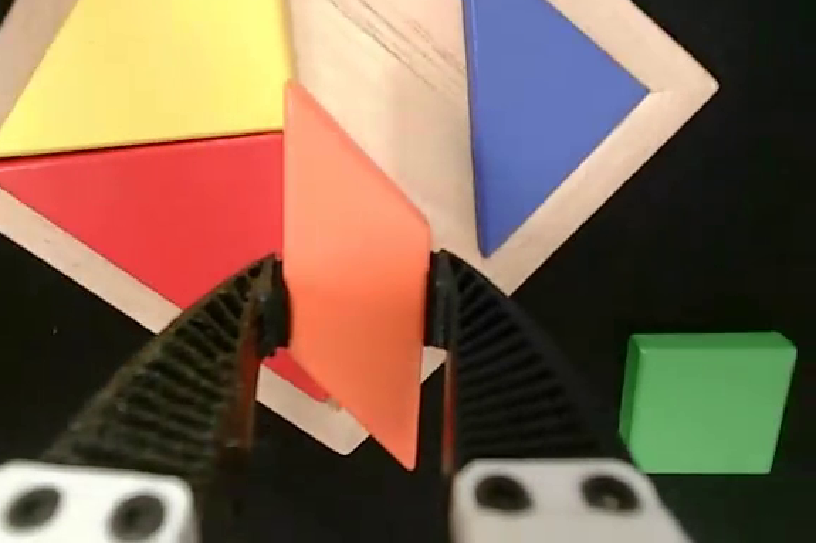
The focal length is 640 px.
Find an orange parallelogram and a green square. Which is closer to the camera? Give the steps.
Orange parallelogram: pixel (348, 219), depth ≈ 12.3 cm
Green square: pixel (703, 401), depth ≈ 15.2 cm
Depths: 12.3 < 15.2
Answer: orange parallelogram
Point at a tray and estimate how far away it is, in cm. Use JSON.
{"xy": [680, 90], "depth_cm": 12.8}
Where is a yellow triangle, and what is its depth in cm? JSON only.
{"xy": [163, 33], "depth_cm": 12.5}
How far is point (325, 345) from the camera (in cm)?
12.8
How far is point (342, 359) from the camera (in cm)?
12.9
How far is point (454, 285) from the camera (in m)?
0.116
